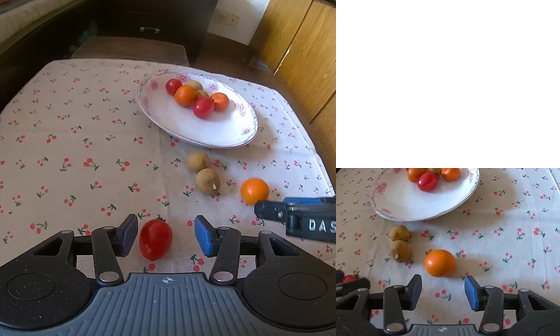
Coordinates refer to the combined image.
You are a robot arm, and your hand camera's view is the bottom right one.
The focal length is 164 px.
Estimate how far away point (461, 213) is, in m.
0.24
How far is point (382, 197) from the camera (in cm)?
26.6
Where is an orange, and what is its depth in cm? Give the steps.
Pixel: (439, 263)
Edges: (423, 263), (456, 263)
Size in pixels = 456 - 423 = 33 px
True size: about 3.8 cm
Depth = focal length * true size / size in pixels = 164 * 3.8 / 33 = 18.9 cm
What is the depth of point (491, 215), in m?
0.23
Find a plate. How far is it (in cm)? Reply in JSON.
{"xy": [406, 204], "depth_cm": 26.3}
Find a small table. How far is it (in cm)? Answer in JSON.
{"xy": [540, 224], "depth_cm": 21.0}
